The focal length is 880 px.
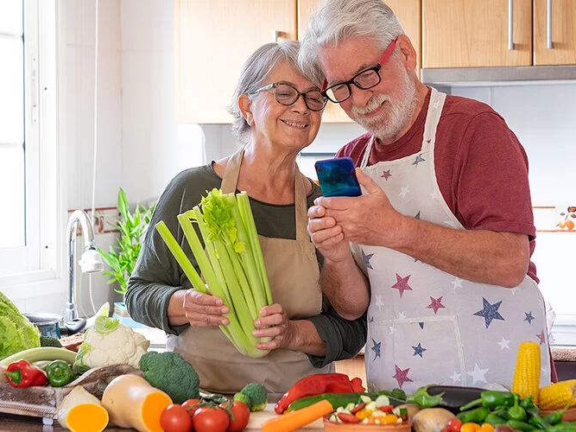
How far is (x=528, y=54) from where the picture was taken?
10.7 ft

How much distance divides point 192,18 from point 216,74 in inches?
10.2

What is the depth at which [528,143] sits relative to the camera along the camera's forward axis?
11.7ft

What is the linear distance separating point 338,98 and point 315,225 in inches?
13.0

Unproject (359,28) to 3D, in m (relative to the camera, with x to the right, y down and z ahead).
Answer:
(0.15, -0.40, 1.86)

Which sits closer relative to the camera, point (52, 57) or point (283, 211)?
point (283, 211)

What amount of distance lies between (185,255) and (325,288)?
13.1 inches

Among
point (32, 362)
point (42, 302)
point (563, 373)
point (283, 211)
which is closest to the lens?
point (32, 362)

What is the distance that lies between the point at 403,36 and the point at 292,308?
70 centimetres

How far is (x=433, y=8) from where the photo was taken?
132 inches

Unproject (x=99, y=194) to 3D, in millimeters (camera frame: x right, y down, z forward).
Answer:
(-817, -92, 3838)

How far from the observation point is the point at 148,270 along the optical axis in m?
2.13

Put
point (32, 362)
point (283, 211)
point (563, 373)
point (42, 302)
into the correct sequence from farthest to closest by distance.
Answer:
point (42, 302), point (563, 373), point (283, 211), point (32, 362)

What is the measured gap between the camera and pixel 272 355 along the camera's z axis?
2.09 meters

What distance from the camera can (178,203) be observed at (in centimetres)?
214

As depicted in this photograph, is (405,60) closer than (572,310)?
Yes

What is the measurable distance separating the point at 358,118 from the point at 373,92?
3.3 inches

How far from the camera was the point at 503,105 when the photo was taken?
3611 millimetres

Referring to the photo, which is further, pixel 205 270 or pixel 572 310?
pixel 572 310

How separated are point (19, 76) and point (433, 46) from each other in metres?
1.63

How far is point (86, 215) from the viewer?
3406mm

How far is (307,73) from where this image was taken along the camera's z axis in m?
2.07

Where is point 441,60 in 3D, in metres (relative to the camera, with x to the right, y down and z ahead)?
(0.58, -0.59, 3.34)
